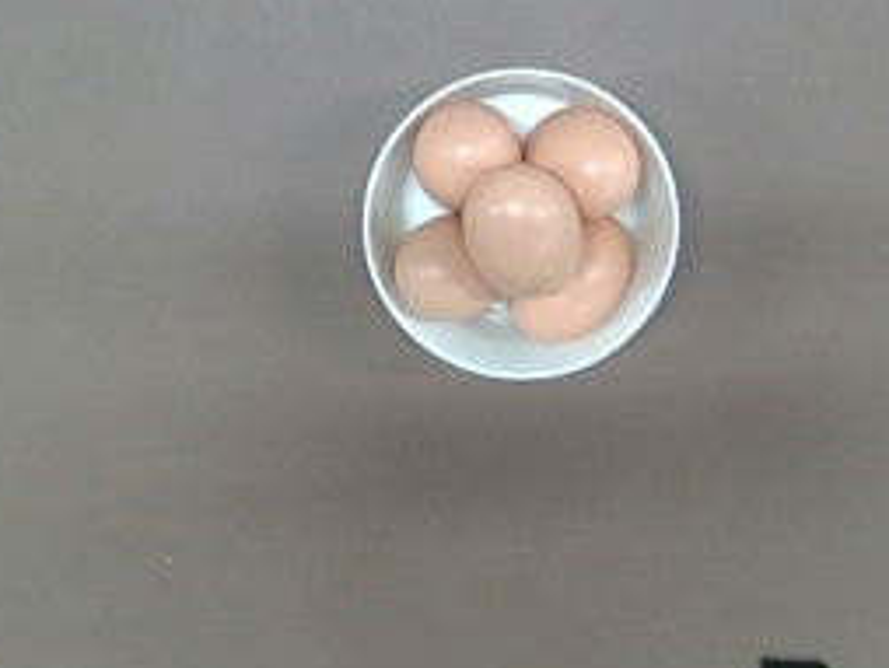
Printing this photo line by line beginning at the top, would the small oval orange-brown egg at (565, 313) start printing later than the topmost egg at (463, 138)?
=> Yes
Rejecting the object shown higher in the frame, which of the topmost egg at (463, 138) or the small oval orange-brown egg at (565, 313) would be chosen?
=> The small oval orange-brown egg
